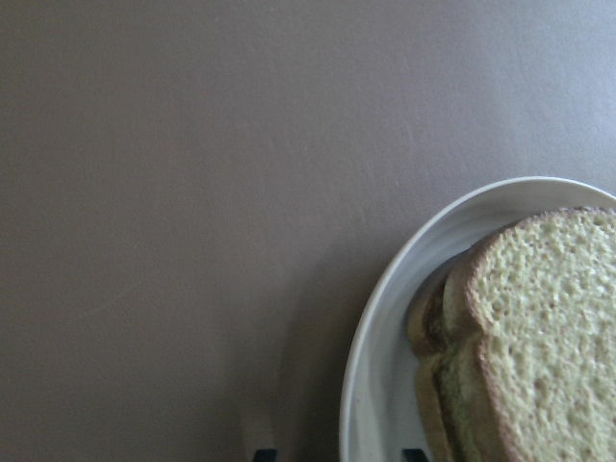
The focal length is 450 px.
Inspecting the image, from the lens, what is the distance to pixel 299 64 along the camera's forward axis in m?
0.193

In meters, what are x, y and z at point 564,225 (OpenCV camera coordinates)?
(0.096, -0.003, 0.168)

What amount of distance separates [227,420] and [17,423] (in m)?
0.067

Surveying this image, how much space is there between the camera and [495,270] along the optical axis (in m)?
0.157

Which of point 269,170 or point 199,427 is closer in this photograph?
point 199,427

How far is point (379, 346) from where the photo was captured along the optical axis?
17.3 cm

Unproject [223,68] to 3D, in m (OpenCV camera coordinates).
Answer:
(-0.034, -0.067, 0.181)

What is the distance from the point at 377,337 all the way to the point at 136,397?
0.293ft

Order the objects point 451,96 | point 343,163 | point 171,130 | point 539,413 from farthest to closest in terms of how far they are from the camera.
point 451,96 → point 343,163 → point 171,130 → point 539,413

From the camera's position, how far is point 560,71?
0.796ft

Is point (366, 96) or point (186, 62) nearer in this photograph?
point (186, 62)

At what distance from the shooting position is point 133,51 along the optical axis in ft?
0.561

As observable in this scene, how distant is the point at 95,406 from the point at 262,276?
0.234 feet

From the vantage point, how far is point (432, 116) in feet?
0.690

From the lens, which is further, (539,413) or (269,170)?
(269,170)

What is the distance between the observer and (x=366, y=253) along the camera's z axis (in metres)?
0.189

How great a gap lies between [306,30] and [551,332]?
0.510ft

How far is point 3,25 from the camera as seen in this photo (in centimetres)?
15.8

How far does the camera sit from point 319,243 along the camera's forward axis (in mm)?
183

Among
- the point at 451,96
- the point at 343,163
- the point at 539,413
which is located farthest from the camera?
the point at 451,96

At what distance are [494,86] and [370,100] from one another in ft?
0.236

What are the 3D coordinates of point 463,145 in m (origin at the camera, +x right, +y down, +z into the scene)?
(0.074, -0.042, 0.213)

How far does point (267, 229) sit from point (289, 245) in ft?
0.036
